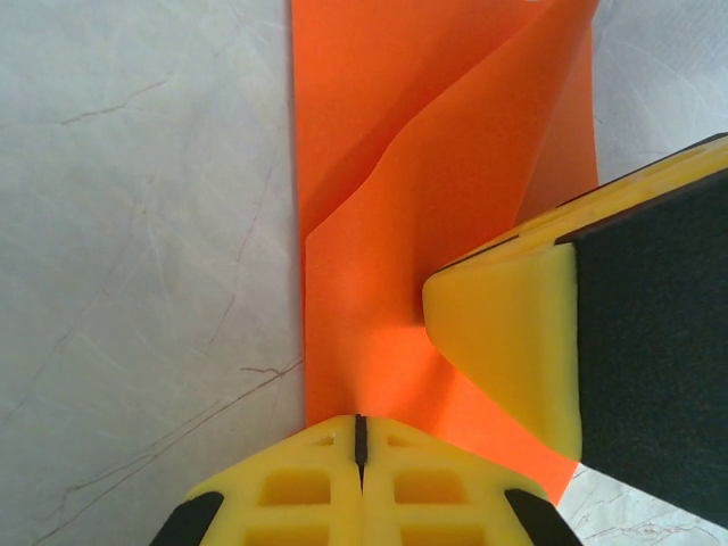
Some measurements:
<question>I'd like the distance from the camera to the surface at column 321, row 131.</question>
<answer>~8.6 centimeters.</answer>
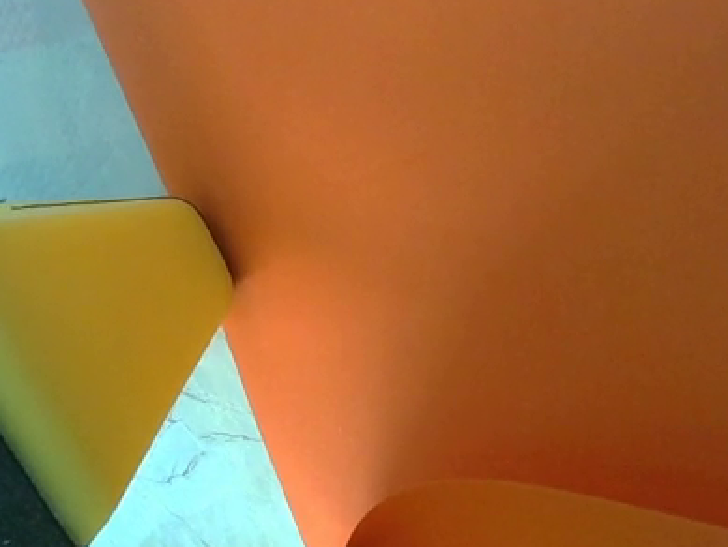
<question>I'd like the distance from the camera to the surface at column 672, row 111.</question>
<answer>~5.4 centimeters.</answer>
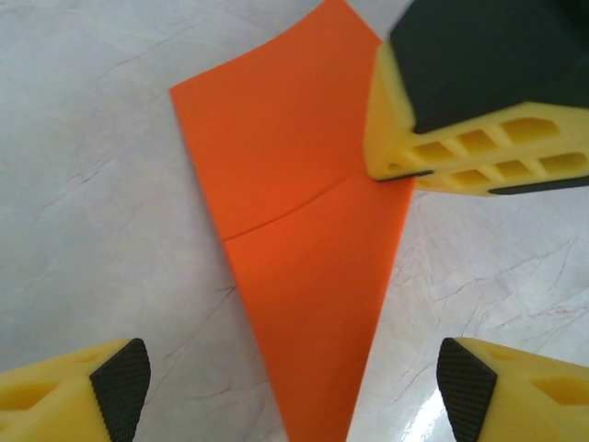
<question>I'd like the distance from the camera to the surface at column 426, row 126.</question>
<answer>~8.5 centimeters.</answer>
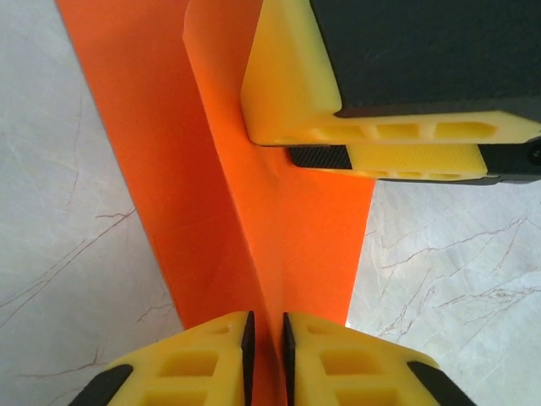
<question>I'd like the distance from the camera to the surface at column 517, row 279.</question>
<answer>~16.4 centimeters.</answer>
